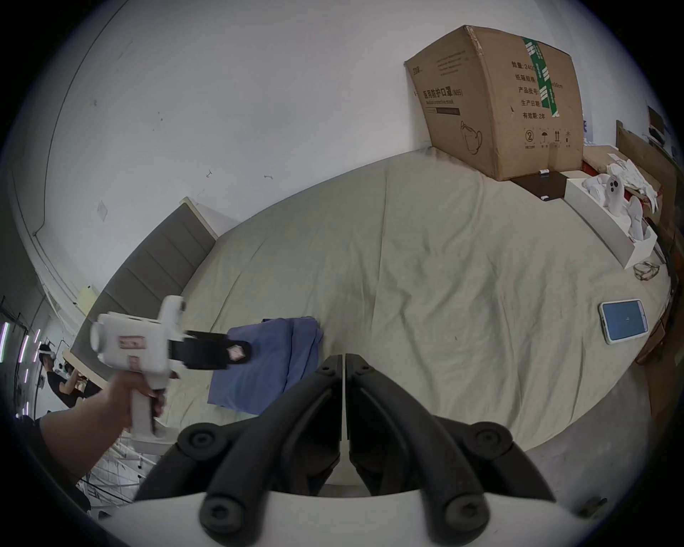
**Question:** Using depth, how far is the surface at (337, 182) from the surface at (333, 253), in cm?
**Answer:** Around 58.2 centimeters.

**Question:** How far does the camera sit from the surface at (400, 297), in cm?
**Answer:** Around 34.1 centimeters.

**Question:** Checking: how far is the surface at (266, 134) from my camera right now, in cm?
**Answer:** Around 86.2 centimeters.

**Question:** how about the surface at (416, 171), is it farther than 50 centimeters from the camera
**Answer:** Yes.

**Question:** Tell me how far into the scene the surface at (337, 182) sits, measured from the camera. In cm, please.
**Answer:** Around 93.1 centimeters.

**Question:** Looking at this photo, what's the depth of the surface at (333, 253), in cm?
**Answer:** Around 50.9 centimeters.

